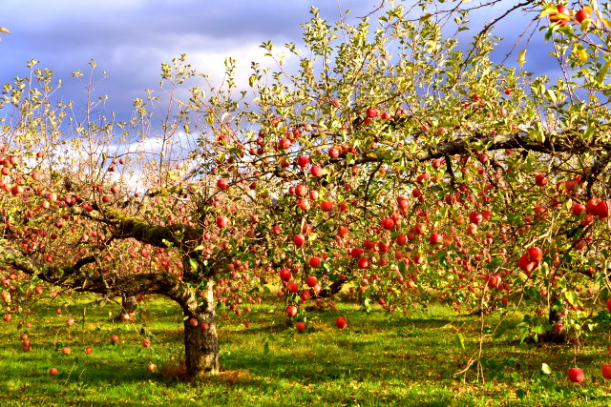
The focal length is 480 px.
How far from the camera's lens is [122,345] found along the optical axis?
1606 cm

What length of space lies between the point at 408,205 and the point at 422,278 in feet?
16.7

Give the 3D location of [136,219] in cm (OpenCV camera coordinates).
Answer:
(-377, 36, 1080)

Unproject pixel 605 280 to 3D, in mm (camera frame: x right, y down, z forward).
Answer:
(1719, 443, 2762)

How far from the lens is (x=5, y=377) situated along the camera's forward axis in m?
12.1

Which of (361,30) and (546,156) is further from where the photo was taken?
(361,30)

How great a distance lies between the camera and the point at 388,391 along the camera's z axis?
1084 cm

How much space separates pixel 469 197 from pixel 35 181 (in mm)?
6888

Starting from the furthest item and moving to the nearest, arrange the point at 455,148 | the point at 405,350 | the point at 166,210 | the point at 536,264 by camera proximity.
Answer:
the point at 405,350 → the point at 166,210 → the point at 455,148 → the point at 536,264

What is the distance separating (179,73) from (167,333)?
1139 centimetres

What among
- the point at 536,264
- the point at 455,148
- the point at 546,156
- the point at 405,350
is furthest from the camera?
the point at 405,350

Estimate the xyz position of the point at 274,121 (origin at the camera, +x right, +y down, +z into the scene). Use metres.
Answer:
(-0.41, -1.09, 6.41)

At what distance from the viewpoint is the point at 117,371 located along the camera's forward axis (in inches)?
508

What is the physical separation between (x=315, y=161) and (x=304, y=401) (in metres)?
7.05

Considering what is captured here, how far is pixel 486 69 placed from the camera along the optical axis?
7.21 metres

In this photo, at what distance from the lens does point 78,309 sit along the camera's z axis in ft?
75.5

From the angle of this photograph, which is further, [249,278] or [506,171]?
[249,278]

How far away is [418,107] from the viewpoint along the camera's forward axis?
6.75 m

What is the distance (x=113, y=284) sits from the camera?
8578 mm

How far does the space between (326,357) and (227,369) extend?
3.17m

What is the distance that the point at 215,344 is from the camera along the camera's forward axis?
38.4 feet

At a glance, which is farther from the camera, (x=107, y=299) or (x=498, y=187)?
(x=107, y=299)

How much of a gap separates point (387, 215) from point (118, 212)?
7228mm
